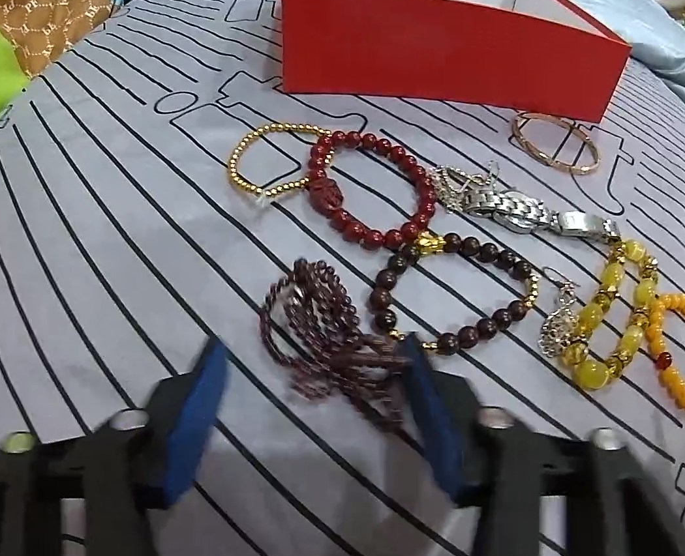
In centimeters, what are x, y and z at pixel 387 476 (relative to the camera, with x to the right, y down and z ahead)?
(1.4, 5.9, 10.8)

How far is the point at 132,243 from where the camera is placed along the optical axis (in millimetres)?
146

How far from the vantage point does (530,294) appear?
0.146 meters

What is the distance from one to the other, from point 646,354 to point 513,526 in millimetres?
134

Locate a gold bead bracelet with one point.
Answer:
[244,152]

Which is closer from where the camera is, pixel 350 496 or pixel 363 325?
pixel 350 496

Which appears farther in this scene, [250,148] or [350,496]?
[250,148]

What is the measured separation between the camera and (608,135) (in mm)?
226

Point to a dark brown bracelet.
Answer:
[385,283]

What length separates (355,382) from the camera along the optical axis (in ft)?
0.402

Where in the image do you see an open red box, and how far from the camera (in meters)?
[440, 55], 0.201 meters

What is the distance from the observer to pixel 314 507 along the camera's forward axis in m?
0.101

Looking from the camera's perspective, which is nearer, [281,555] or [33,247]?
[281,555]

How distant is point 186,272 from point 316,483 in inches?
3.45

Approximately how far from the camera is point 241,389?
12.0 cm

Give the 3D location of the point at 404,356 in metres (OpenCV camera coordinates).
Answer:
(0.019, 0.024, 0.117)

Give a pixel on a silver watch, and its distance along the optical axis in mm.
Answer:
(518, 208), 169 mm

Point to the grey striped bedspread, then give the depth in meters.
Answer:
[81, 270], 0.136 meters

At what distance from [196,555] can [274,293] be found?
0.092 metres

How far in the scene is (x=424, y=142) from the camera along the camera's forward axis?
0.195 m

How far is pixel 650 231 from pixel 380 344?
0.577 feet

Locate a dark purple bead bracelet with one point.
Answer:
(303, 309)

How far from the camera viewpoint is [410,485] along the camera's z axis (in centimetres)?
10.7
